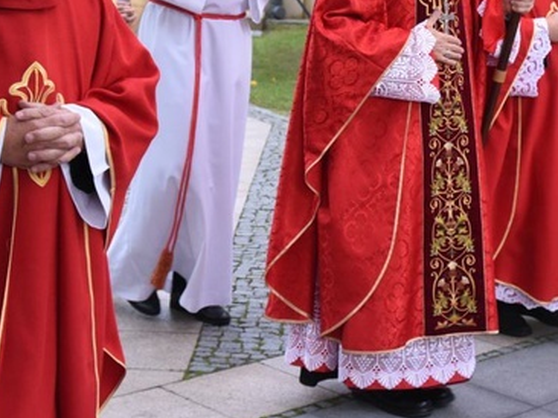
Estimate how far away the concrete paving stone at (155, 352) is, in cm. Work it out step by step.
Edges: (122, 344), (196, 342)
Actual span ≈ 31.2 cm
Span in the image = √((196 - 122)² + (344 - 342)²) = 74 px
Focal length ≈ 1150 px
Depth = focal length · actual span / span in the image = 1150 · 31.2 / 74 = 484.9 cm
